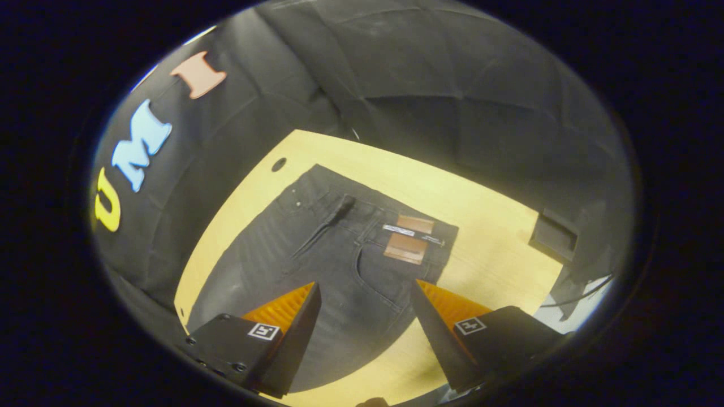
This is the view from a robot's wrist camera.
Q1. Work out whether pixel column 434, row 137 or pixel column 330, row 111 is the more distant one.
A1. Pixel column 330, row 111 is farther.

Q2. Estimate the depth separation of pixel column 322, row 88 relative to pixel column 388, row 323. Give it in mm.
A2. Pixel column 322, row 88 sits 426 mm further back.

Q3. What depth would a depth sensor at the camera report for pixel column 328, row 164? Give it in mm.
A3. Around 358 mm.

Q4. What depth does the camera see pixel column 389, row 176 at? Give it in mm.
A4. Approximately 294 mm.

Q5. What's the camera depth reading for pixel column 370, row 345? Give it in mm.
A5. Close to 168 mm.

